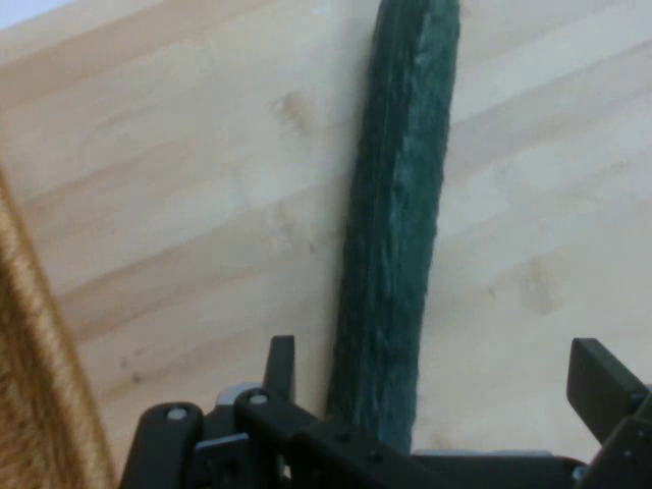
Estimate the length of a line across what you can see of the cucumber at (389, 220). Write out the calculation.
Physical size ≈ 3.7 cm
Endpoints: (349, 216), (435, 226)
Apparent size = √((435 − 349)² + (226 − 216)²) = 87 px
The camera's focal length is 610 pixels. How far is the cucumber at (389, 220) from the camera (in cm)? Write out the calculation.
Depth = focal length × physical size / apparent size = 610 × 3.7 / 87 = 25.9 cm
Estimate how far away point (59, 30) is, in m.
0.31
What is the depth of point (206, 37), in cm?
30.7
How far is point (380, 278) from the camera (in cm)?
24.9
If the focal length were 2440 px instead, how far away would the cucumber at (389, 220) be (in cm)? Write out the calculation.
Depth = focal length × physical size / apparent size = 2440 × 3.7 / 87 = 103.8 cm
